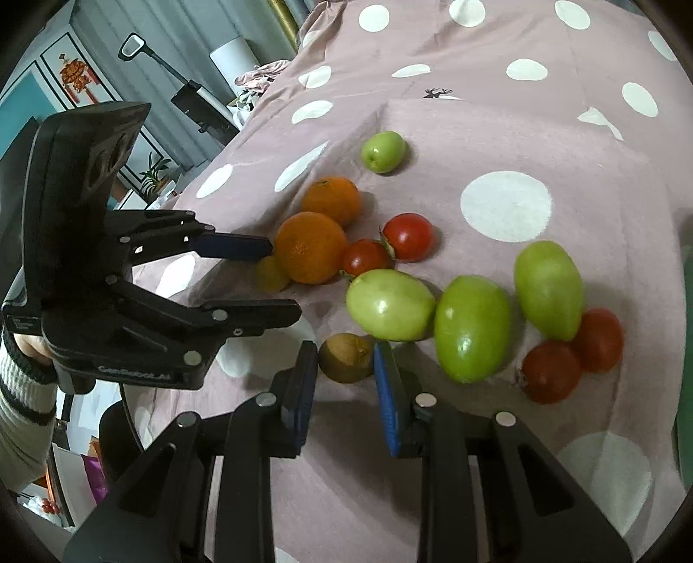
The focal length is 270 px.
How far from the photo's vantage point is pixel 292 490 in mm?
93

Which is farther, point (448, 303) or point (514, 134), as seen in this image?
point (514, 134)

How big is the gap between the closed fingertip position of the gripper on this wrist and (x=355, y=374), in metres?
0.015

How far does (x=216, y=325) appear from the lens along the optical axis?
0.353 feet

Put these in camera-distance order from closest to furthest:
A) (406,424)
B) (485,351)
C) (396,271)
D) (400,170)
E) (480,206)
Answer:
(406,424), (485,351), (396,271), (480,206), (400,170)

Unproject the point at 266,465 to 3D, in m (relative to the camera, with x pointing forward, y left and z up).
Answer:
(0.055, 0.021, -0.048)

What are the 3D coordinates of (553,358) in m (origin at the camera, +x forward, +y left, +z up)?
(0.083, -0.086, -0.032)

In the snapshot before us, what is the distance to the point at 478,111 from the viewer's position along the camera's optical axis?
18.0cm

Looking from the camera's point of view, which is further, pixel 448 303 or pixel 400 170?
pixel 400 170

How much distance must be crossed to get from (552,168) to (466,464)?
0.206m

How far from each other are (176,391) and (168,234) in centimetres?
11.1

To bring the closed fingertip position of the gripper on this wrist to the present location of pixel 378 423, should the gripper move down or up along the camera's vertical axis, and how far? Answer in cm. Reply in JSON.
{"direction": "down", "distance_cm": 2.9}

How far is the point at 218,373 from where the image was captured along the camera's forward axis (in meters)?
0.135

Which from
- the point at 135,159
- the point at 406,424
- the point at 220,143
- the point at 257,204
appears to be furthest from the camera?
the point at 135,159

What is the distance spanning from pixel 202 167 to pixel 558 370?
2318 millimetres

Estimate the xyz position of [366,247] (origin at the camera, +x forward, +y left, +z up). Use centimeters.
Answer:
(14.9, -1.1, 2.0)

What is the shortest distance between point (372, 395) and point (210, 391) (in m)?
0.095

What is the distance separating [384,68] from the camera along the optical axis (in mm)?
376

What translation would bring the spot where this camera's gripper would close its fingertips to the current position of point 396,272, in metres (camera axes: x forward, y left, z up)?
(0.002, -0.023, 0.042)

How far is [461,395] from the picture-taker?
10.8 centimetres

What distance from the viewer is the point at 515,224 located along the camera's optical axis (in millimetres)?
142

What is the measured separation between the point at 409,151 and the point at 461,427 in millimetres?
223

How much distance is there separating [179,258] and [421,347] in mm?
284

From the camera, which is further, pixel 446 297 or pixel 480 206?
pixel 480 206

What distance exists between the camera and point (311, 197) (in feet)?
0.593

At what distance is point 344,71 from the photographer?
406 millimetres

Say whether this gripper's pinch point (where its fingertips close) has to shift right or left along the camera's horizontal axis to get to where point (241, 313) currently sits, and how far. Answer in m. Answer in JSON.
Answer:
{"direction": "left", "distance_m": 0.054}
